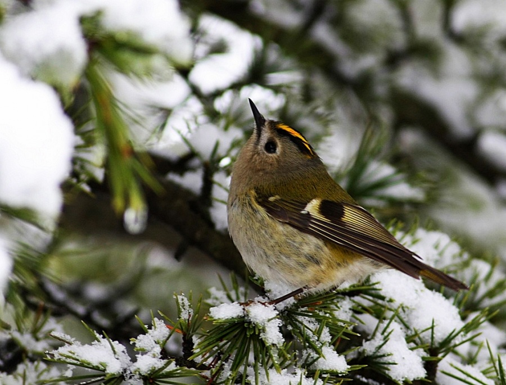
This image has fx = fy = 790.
point-to-point distance the small bird at (306, 219)–point (188, 281): 0.111 m
the small bird at (306, 219) depth value: 0.225 m
farther from lens, point (188, 281) or point (283, 170): Point (188, 281)
point (290, 285) z distance from camera: 0.217 m
lens-to-point (206, 11) distance: 0.273 m
real distance point (283, 170) to point (290, 285): 0.049 m
